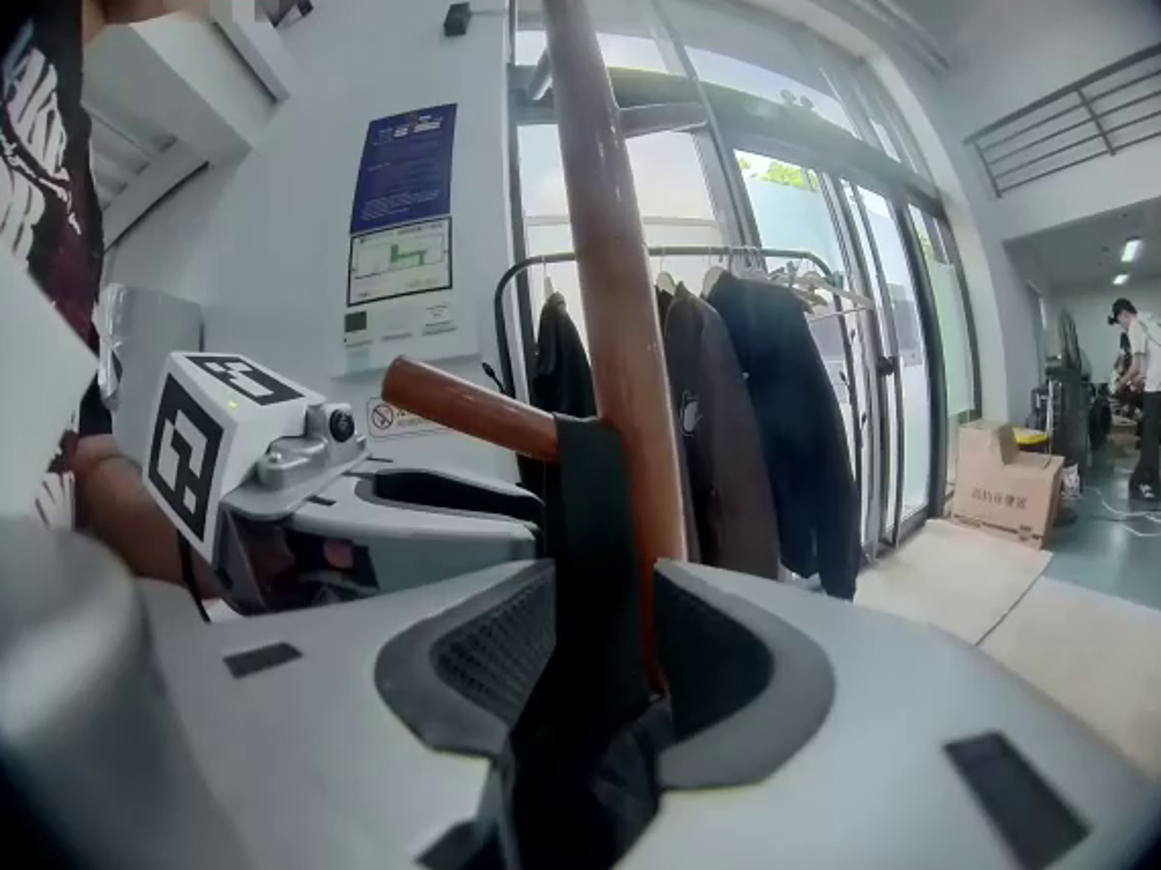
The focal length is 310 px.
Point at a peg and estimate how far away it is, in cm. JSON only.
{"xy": [463, 404], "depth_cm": 9.5}
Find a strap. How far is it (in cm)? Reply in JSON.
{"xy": [591, 510], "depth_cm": 10.8}
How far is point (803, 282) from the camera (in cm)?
59.7
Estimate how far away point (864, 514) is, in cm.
141.1
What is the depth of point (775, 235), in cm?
125.6
